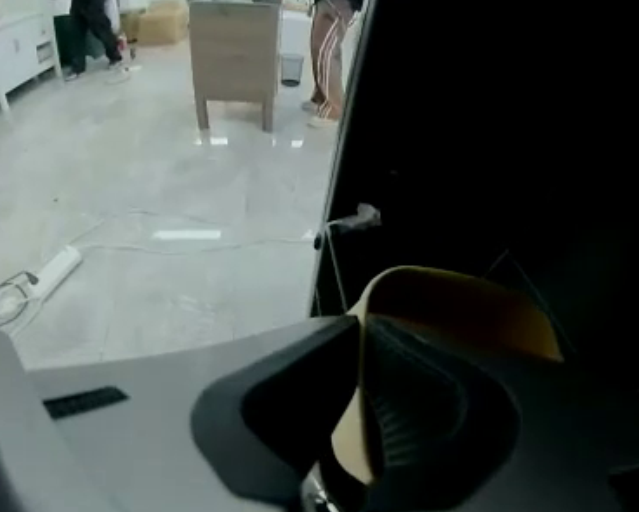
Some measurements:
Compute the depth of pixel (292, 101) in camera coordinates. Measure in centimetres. 183.2 cm, roughly.
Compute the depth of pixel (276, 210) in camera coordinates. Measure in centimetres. 113.2 cm, roughly.
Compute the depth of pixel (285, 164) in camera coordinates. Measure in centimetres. 133.2 cm, roughly.
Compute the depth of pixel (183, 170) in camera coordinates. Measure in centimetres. 124.1 cm, roughly.
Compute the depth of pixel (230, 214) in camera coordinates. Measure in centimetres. 110.3 cm, roughly.
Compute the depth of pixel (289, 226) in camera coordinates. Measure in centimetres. 108.3 cm, roughly.
